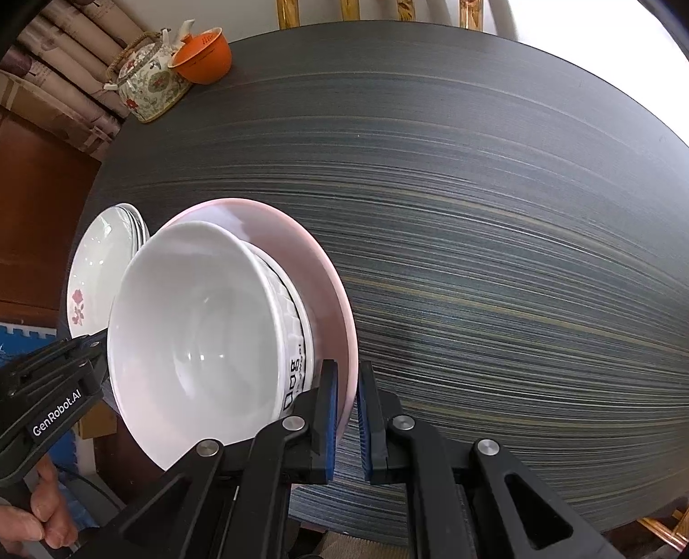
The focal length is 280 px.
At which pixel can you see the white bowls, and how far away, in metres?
[196,334], 0.145 metres

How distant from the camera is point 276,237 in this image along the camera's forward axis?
123mm

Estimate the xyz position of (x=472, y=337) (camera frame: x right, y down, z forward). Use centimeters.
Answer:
(8.6, 3.8, 17.2)

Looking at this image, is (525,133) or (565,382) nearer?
(565,382)

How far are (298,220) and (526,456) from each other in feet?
0.840

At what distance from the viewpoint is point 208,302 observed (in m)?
0.144

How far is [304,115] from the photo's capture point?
0.789 ft

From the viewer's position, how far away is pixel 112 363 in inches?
4.28

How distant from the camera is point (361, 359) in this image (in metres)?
0.182

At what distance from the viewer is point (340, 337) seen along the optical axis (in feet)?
0.377

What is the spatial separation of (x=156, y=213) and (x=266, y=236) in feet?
0.742

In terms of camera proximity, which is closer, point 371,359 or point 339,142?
point 371,359

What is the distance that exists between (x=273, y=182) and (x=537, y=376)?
261mm

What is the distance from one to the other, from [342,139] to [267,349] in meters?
0.185

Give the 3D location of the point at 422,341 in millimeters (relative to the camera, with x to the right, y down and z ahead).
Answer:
(52, 41, 179)

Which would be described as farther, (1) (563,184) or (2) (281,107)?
(2) (281,107)

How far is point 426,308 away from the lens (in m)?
0.183

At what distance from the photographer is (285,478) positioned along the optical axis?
0.190 ft
